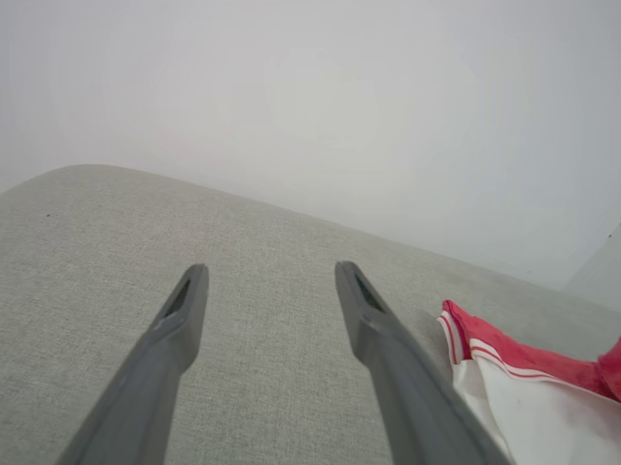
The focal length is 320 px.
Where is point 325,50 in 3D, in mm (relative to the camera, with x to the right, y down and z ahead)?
(24, -288, 499)

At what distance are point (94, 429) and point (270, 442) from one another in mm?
168

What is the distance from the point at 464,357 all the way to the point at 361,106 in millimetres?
425

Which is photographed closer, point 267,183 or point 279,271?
point 279,271

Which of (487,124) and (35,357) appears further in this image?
(487,124)

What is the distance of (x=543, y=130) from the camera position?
596 millimetres

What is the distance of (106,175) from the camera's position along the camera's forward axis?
41.9 cm

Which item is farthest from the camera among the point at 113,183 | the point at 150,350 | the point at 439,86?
the point at 439,86

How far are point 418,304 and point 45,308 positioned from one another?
0.334 meters

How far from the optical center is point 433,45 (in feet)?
1.665

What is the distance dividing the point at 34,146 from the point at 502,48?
2.800 feet

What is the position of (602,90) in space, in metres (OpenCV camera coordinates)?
(0.494, -0.242, 0.566)

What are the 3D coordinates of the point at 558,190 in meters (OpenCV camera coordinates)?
(0.482, -0.082, 0.664)

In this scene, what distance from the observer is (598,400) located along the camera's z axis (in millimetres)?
263

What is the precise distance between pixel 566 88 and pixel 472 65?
17.5cm

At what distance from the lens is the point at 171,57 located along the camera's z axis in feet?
1.627

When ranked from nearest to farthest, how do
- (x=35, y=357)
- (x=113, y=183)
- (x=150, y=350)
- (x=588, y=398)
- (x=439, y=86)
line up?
1. (x=150, y=350)
2. (x=35, y=357)
3. (x=588, y=398)
4. (x=113, y=183)
5. (x=439, y=86)

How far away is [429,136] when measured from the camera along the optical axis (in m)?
0.589

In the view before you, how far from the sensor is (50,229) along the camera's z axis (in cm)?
28.4

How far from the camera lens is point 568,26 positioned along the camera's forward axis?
1.654 ft

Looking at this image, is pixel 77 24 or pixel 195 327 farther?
pixel 77 24

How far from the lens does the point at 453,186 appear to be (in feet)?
2.122

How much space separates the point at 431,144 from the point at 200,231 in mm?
450
